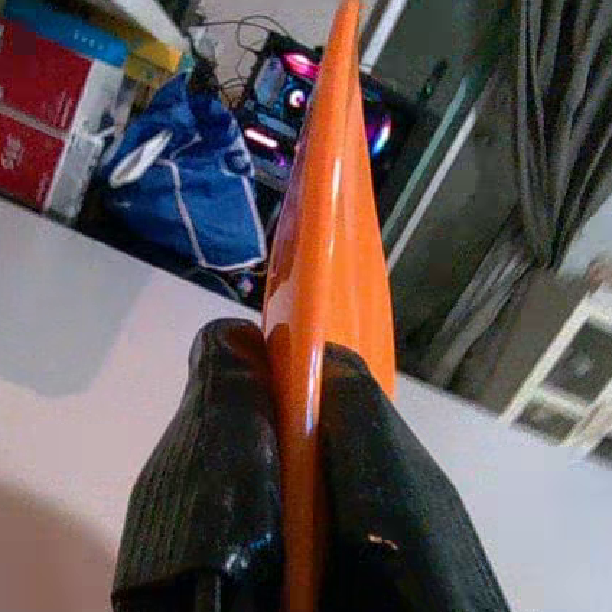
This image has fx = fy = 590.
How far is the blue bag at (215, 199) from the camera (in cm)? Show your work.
Actual size ~ 26.1 cm
Endpoints: (128, 125), (264, 240)
Apparent size = sqrt((264 - 128)**2 + (240 - 125)**2) = 178 px
Depth = focal length * actual size / apparent size = 590 * 26.1 / 178 = 86.5 cm
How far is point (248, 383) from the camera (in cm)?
7.4
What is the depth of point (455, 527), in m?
0.060
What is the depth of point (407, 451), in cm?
6.6
